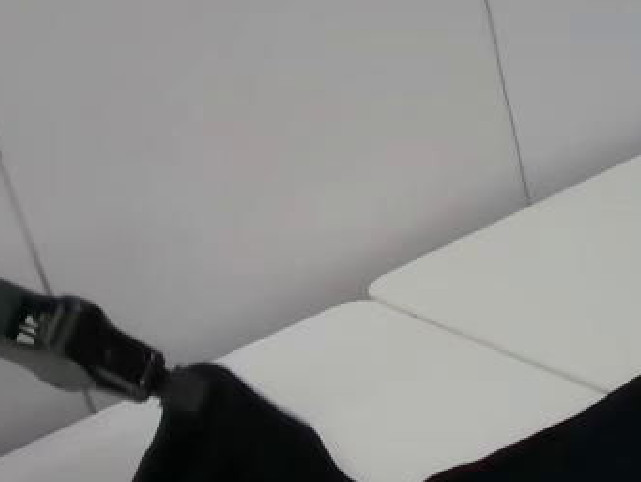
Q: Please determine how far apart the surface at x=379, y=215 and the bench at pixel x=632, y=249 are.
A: 19.8 cm
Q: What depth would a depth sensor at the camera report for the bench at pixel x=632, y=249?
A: 77.7 cm
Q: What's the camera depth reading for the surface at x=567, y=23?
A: 92.5 cm
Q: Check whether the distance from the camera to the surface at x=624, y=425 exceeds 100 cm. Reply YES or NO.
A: NO
